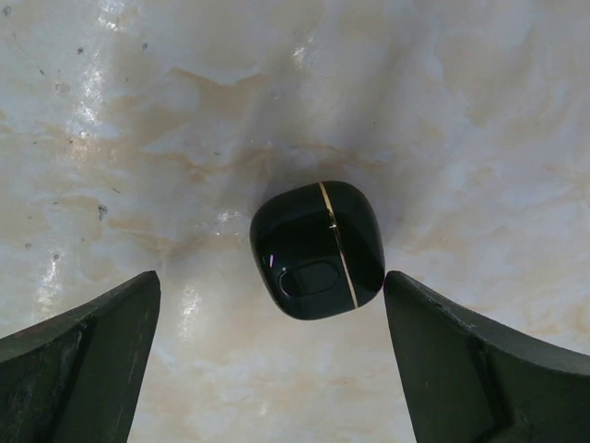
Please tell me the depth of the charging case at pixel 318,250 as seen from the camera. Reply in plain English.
I'd estimate 13 cm.
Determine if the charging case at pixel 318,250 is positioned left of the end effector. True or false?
False.
